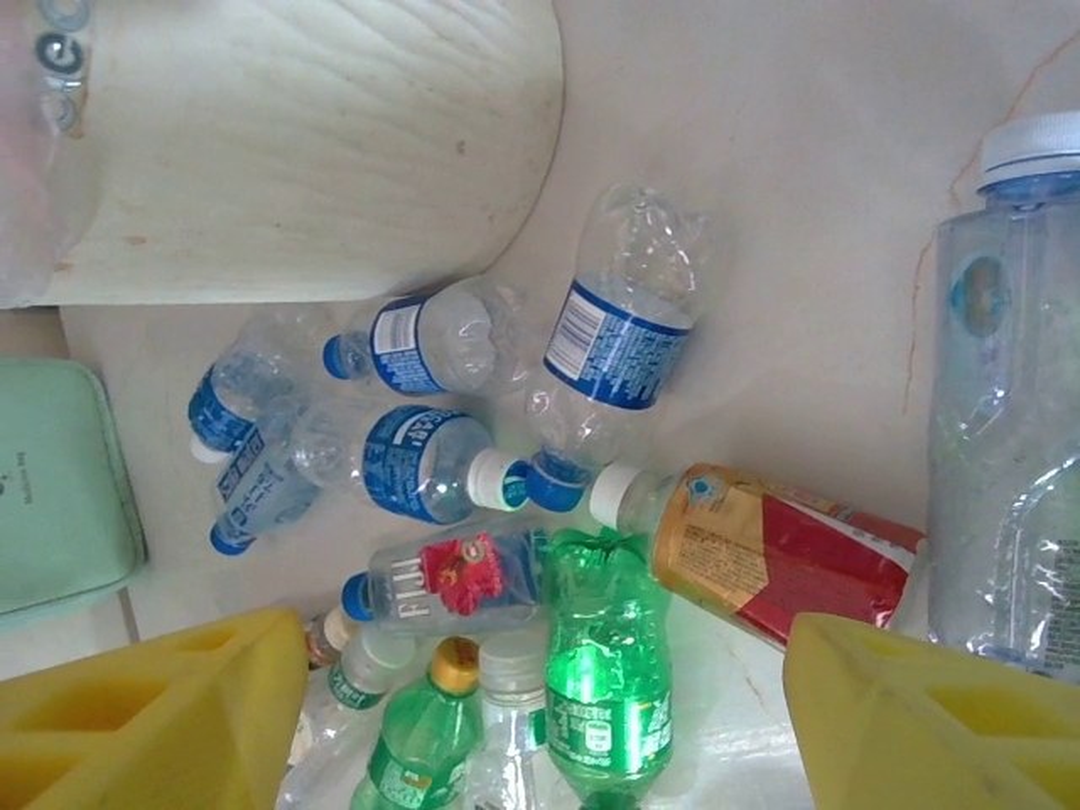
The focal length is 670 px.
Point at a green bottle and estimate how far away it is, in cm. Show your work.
Position in the image: (610, 665)
Endpoints: (546, 670), (668, 669)
Size in pixels = sqrt((668 - 546)**2 + (670 - 669)**2) = 122 px
Real size ~ 5.7 cm
Distance from the camera = focal length * real size / size in pixels = 670 * 5.7 / 122 = 31.3 cm
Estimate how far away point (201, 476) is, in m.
0.612
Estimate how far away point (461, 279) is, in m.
0.381
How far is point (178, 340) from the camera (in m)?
0.620
